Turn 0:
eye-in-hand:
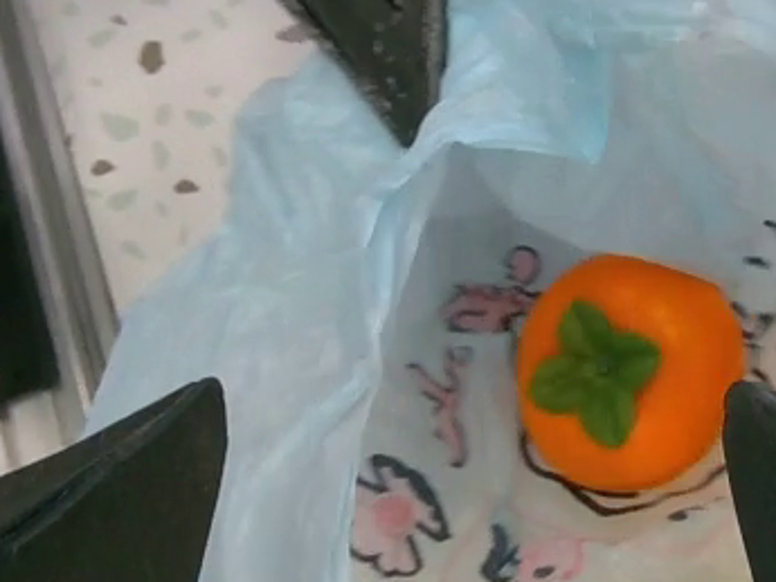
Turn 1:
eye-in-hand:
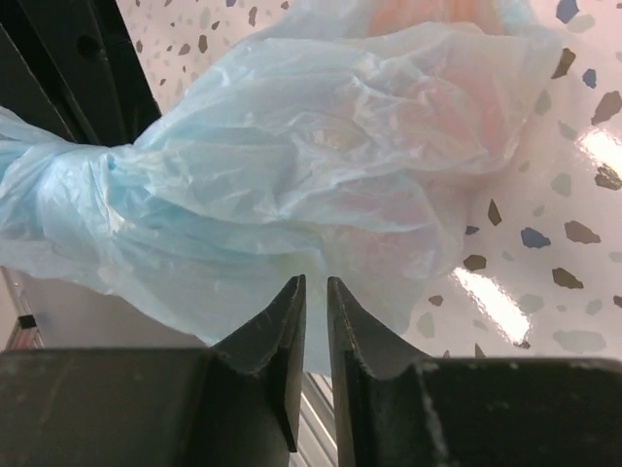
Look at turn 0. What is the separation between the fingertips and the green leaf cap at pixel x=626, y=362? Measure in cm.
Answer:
Approximately 16.0 cm.
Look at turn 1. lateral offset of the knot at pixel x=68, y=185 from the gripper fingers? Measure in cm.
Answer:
Best guess: 7.7 cm to the left.
